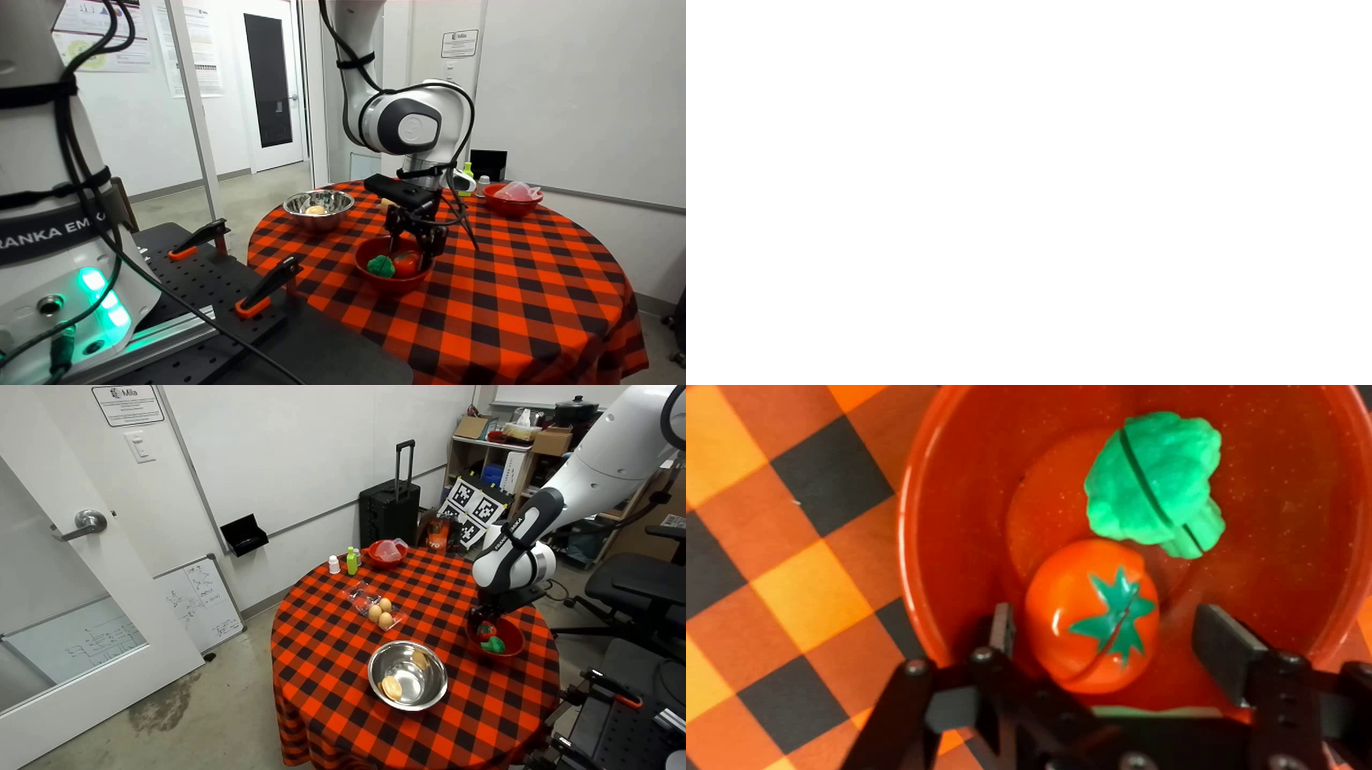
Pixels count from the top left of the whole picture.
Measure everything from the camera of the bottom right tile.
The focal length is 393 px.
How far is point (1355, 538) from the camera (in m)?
0.127
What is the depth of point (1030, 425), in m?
0.165
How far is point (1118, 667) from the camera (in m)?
0.157
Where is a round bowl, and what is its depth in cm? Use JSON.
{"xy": [907, 524], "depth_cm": 14.0}
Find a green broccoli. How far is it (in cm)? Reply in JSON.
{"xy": [1152, 475], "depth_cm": 13.1}
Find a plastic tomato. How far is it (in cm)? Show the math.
Position in the image: (1060, 615)
Edge pixels: (1085, 540), (1100, 693)
Size in the image = sqrt((1100 - 1085)^2 + (693 - 540)^2) = 154 px
True size ≈ 6.3 cm
Distance from the camera = focal length * true size / size in the image = 393 * 6.3 / 154 = 16.1 cm
